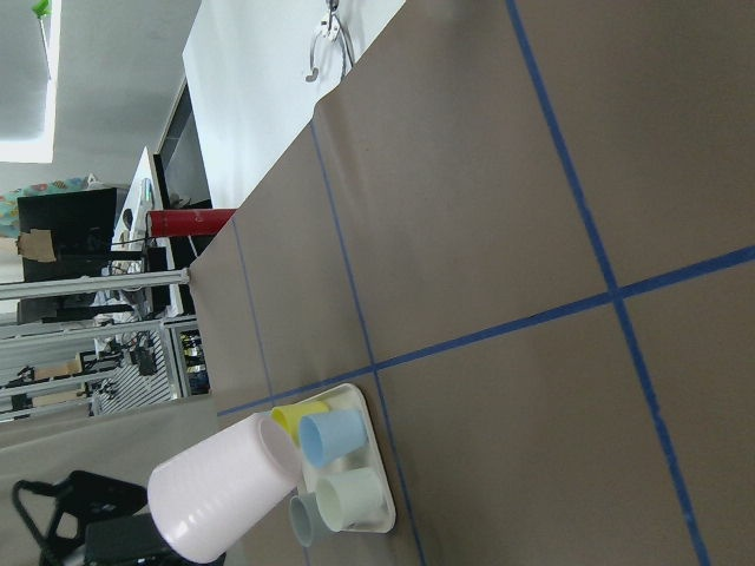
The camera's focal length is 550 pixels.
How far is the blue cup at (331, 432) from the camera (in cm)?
75.8
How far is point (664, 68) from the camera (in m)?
0.410
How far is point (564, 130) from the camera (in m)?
0.487
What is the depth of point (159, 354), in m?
2.031
